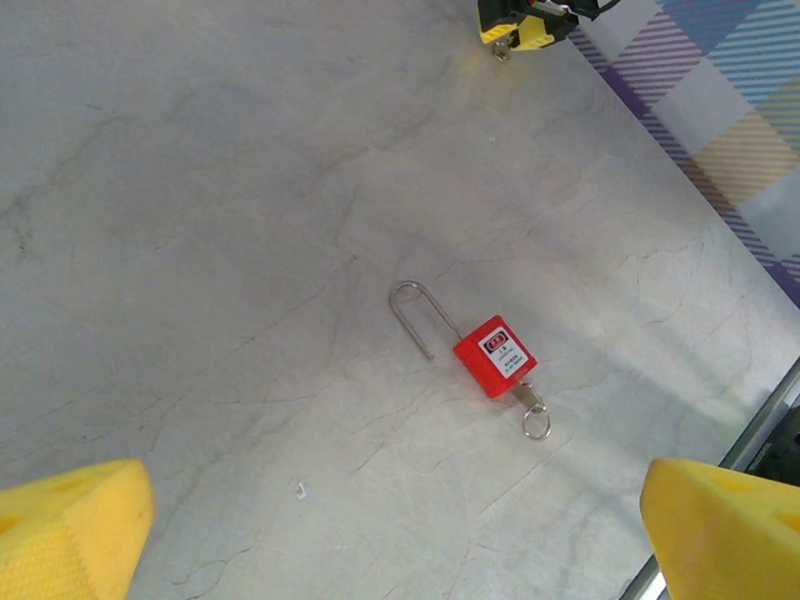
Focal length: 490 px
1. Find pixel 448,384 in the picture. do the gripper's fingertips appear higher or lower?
lower
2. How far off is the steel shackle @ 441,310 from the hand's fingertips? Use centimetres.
26.5
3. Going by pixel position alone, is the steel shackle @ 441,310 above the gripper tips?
yes
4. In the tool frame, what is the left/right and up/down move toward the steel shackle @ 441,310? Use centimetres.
right 3.5; down 8.9
